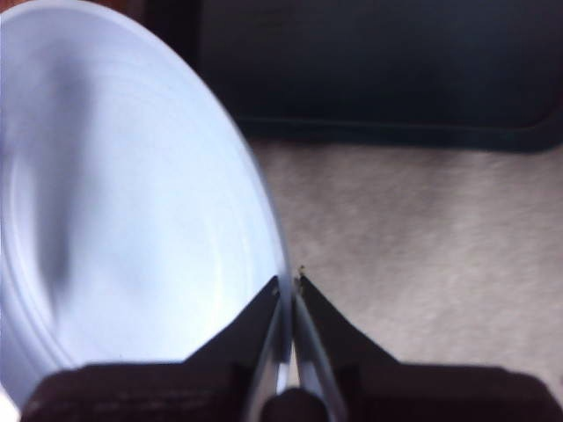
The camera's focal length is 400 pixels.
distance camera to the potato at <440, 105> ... no potato visible
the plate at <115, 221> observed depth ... 178 mm
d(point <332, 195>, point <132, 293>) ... 118 mm
